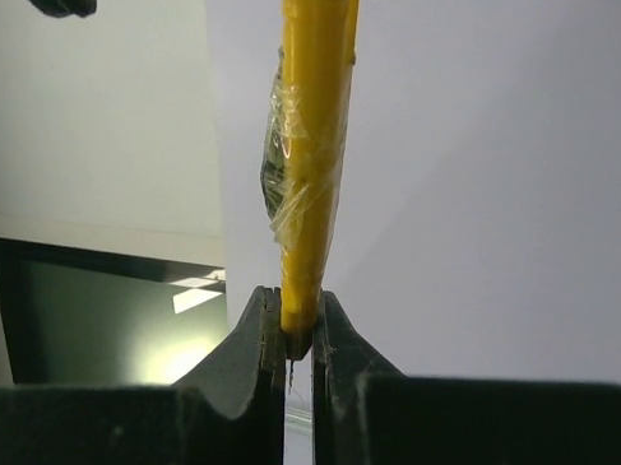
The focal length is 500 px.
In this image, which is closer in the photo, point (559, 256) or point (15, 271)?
point (559, 256)

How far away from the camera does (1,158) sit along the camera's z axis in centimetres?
188.0

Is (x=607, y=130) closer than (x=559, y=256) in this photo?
Yes

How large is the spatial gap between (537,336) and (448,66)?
36.9cm

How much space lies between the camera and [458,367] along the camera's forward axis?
71.6 cm

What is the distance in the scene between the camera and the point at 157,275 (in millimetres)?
1629

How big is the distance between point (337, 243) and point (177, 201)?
834 millimetres

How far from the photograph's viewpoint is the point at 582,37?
559 millimetres

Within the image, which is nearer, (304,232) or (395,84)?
(304,232)

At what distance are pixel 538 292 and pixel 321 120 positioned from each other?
0.640 meters

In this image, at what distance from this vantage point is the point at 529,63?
59.0cm

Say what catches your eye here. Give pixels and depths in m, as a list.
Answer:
- yellow utility knife (315, 117): 0.078 m

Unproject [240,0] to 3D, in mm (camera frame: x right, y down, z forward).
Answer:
(-103, -339, 730)

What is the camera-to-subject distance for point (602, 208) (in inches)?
23.02

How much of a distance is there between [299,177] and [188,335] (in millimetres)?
1636

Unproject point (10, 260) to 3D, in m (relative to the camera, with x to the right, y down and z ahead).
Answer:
(-1.251, 0.117, 2.070)

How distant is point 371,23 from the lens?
674 mm

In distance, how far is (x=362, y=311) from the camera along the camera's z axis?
77.7cm
